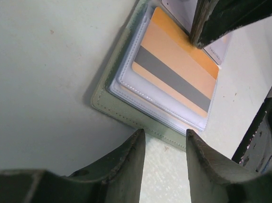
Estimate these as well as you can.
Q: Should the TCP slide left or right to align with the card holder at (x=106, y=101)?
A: left
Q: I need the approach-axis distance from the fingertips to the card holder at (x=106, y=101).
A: approximately 0.7 cm
